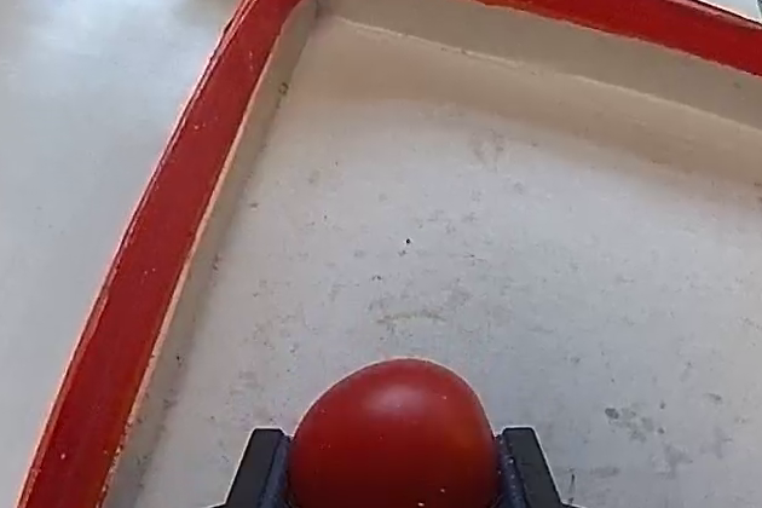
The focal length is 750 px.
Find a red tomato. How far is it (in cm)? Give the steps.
Pixel: (390, 467)
Endpoints: (290, 459), (495, 459)
Apparent size = 495 - 290 = 205 px
Real size ~ 3.1 cm
Distance = focal length * real size / apparent size = 750 * 3.1 / 205 = 11.3 cm
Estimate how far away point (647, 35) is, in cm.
17.1
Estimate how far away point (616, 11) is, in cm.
16.8
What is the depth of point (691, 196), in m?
0.17
